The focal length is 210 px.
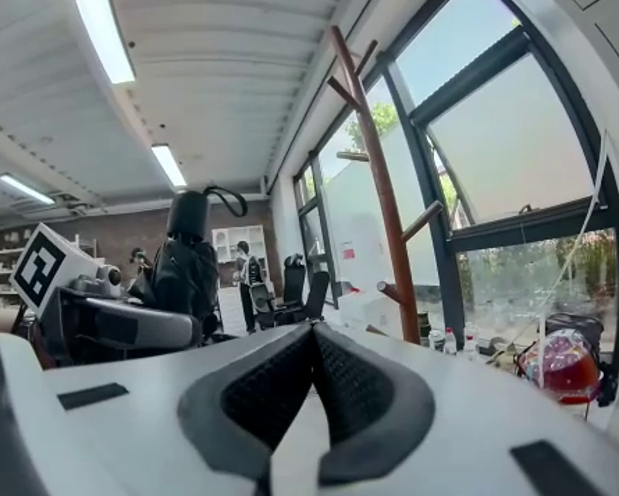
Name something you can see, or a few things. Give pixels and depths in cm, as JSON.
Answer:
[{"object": "stand", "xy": [386, 194], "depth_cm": 36.5}, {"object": "umbrella", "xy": [188, 258], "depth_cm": 17.3}]

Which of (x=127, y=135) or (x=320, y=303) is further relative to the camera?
(x=127, y=135)

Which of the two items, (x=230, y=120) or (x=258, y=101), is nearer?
(x=258, y=101)

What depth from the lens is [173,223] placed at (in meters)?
0.187

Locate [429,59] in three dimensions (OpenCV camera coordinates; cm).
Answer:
(79.3, -121.9, 93.6)

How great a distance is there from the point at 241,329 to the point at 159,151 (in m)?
2.947

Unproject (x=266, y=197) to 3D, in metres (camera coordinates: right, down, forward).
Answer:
(-0.891, -1.027, 4.176)

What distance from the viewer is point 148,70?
46.36 inches

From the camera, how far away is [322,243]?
9.949ft

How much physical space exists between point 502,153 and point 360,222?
0.866 metres

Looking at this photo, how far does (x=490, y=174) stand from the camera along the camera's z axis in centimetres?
87.4

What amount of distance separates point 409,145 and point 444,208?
18.34 inches

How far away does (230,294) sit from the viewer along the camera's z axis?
11.541 feet

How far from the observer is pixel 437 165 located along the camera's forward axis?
1.136 m

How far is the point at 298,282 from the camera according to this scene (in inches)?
100.77

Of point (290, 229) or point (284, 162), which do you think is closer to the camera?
point (284, 162)

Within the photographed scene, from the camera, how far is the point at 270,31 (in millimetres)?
1140

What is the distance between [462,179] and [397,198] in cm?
52.9
